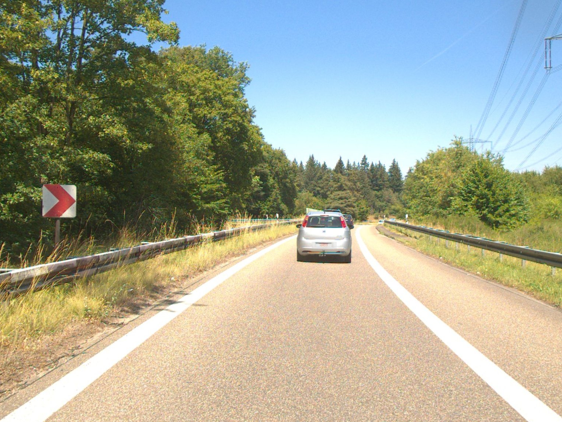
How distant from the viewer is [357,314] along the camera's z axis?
9.05 meters

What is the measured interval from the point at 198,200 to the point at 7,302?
27893 mm

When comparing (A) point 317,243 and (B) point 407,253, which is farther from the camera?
(B) point 407,253

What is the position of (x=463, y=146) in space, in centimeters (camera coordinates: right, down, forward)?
(2168, -732, 7039)

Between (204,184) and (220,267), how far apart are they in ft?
69.6

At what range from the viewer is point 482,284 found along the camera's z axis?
1309 cm

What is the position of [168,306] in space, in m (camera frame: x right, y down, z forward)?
(-1.73, 1.41, 9.25)

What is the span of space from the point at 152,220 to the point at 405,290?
19.1m

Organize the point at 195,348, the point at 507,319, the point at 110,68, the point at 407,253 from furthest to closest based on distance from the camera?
the point at 110,68
the point at 407,253
the point at 507,319
the point at 195,348

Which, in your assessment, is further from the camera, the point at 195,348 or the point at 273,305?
the point at 273,305

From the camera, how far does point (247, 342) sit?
22.8ft

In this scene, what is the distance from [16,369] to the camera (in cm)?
539

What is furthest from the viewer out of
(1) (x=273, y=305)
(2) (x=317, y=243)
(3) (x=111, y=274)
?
(2) (x=317, y=243)

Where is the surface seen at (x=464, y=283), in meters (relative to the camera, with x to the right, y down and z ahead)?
(4.10, 1.54, 13.26)

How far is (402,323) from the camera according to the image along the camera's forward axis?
844 cm

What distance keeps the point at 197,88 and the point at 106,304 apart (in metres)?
34.1

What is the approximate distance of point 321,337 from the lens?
23.8ft

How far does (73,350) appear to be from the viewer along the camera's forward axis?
629 cm

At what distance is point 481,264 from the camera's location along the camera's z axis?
16.1 m

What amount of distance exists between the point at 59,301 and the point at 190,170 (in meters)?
21.3

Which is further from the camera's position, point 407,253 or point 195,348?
point 407,253

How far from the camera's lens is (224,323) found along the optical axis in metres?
8.06

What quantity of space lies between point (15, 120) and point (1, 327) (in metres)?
10.4
